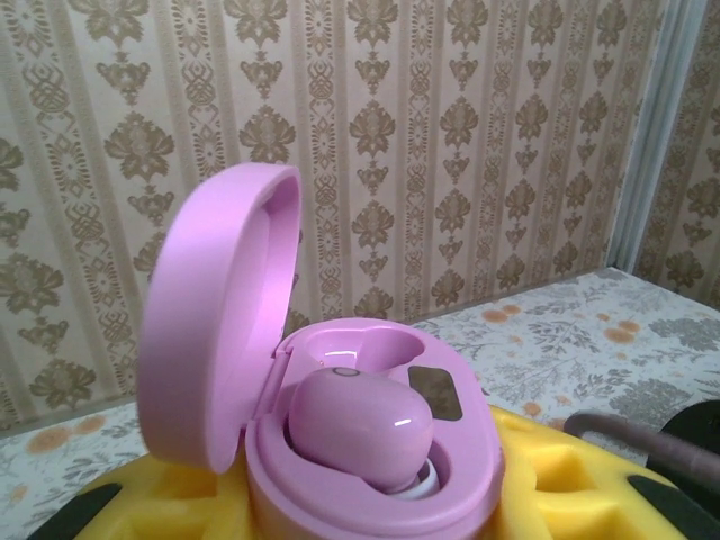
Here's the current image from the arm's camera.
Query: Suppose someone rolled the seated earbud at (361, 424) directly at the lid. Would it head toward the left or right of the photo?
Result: left
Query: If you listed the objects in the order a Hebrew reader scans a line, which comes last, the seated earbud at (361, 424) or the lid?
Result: the lid
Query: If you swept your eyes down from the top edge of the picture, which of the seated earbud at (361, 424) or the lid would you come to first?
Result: the lid
